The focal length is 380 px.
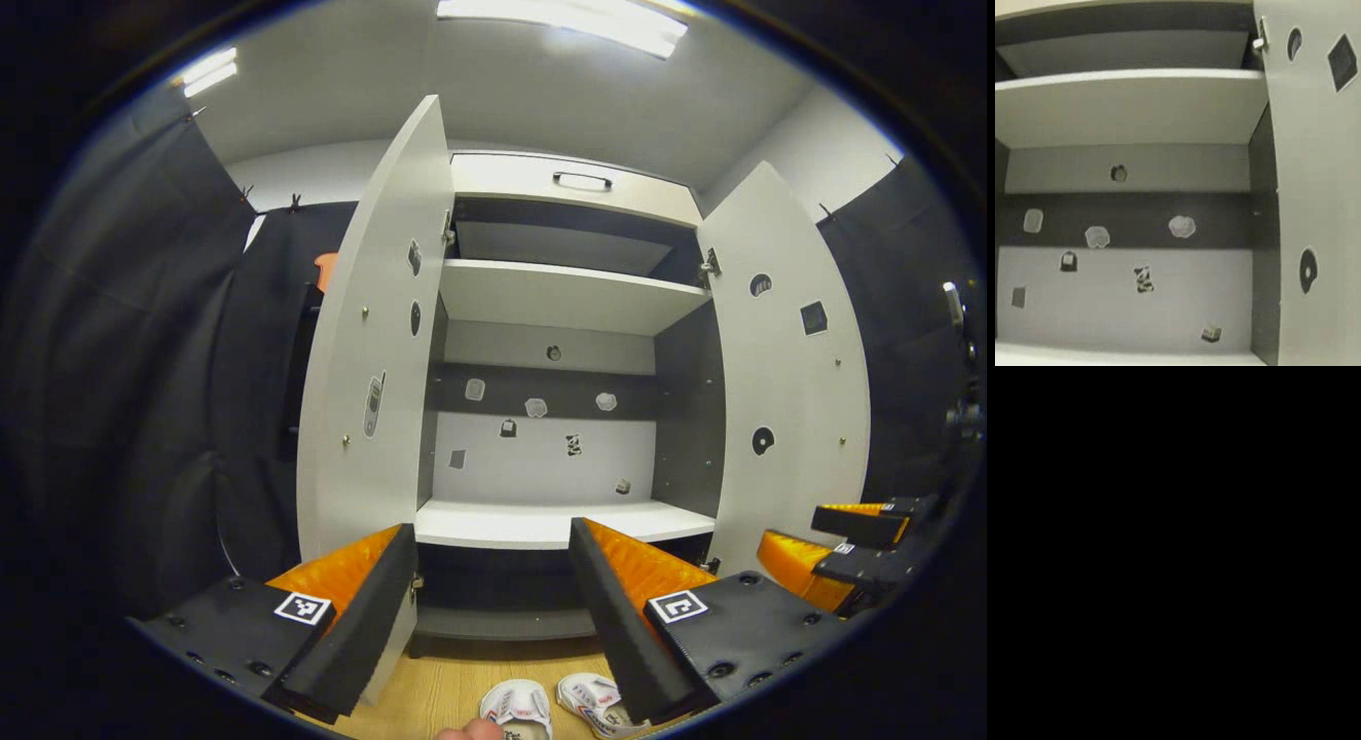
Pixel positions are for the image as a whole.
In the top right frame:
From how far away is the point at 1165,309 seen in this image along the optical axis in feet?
2.109

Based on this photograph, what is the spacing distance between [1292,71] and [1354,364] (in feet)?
1.040

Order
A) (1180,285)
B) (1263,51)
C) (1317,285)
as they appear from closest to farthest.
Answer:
1. (1317,285)
2. (1263,51)
3. (1180,285)

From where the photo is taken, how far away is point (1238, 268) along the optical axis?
2.192 ft

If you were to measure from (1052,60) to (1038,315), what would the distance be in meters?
0.585

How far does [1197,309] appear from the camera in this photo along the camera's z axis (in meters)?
0.642

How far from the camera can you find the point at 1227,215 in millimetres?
702

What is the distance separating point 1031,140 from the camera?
69.9 centimetres

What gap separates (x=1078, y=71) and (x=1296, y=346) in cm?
70.2

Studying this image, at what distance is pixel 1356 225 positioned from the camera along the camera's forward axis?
22.5 cm

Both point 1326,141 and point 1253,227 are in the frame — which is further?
point 1253,227

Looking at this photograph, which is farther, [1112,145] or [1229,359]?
[1112,145]

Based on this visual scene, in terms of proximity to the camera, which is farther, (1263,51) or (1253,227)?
(1253,227)

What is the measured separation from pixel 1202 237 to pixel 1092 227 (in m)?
0.215

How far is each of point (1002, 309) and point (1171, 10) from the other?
0.708 metres

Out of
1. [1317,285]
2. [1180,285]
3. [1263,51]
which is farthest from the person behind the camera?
[1180,285]

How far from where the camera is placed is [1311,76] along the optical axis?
12.17 inches

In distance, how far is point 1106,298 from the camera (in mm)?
649

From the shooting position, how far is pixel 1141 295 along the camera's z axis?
65.2cm

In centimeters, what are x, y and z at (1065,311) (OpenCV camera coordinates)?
(-21.5, 27.5, 64.0)

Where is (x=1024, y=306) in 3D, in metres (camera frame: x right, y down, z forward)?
(-0.304, 0.270, 0.641)

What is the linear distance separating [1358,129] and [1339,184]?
0.053 metres

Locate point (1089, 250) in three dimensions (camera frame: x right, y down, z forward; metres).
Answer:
(-0.169, 0.145, 0.680)
